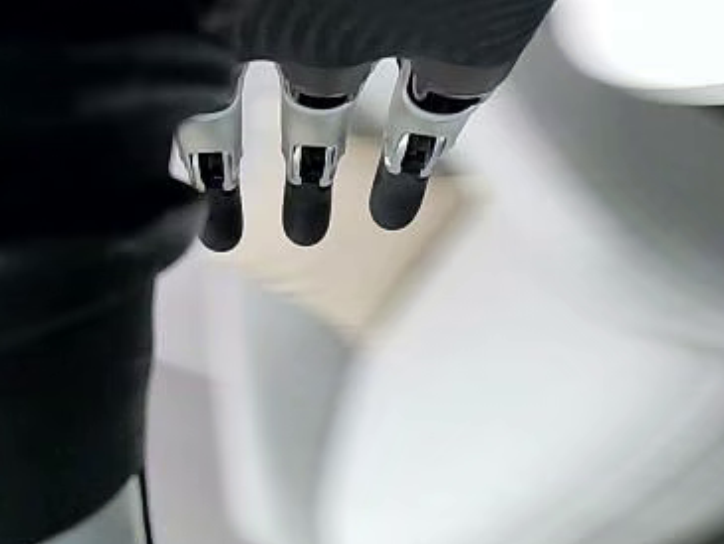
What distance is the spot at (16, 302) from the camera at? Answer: About 4.6 cm from the camera.
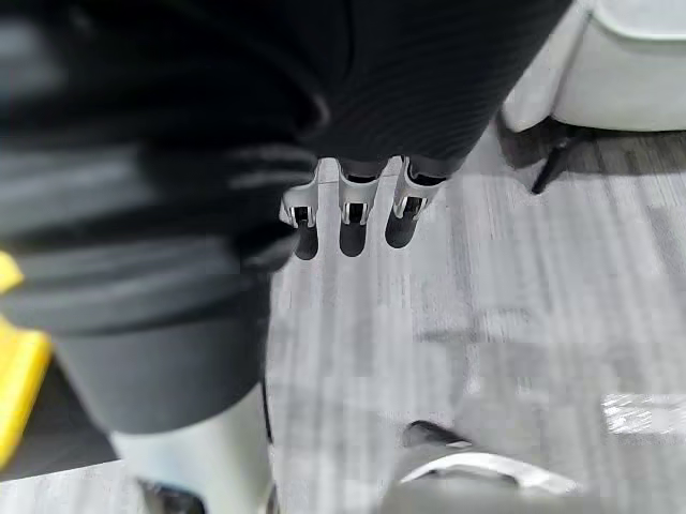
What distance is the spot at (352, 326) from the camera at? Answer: About 61.2 cm from the camera.
